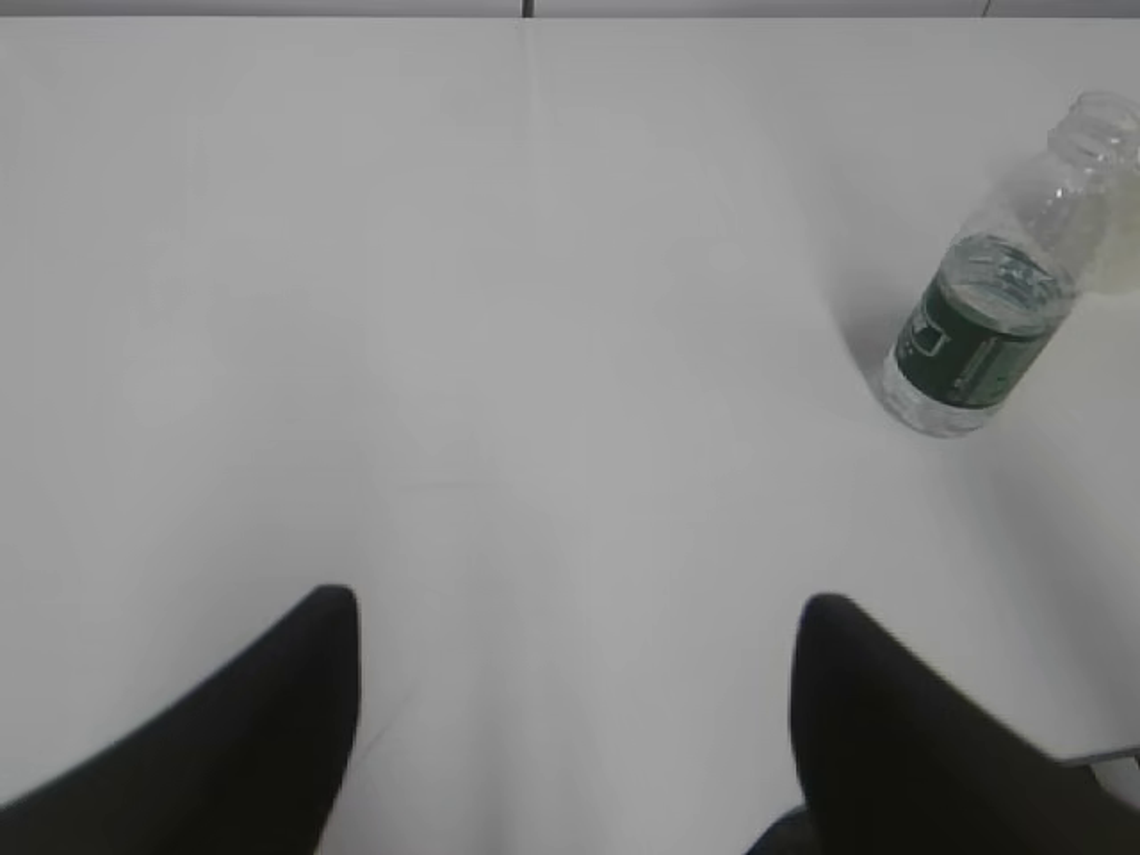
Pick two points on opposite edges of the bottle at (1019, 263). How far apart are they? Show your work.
Real span ≈ 5.4 cm
Opposite edges: (964, 228), (1074, 297)
Span in pixels = √((1074 - 964)² + (297 - 228)²) = 130 px
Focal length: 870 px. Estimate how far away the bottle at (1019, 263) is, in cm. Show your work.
Distance from the camera = focal length × real span / span in pixels = 870 × 5.4 / 130 = 36.1 cm
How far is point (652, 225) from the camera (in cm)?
53.2
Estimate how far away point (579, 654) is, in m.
0.356
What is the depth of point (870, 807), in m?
0.097
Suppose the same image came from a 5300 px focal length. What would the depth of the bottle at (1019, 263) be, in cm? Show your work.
Distance from the camera = focal length × real span / span in pixels = 5300 × 5.4 / 130 = 220.2 cm
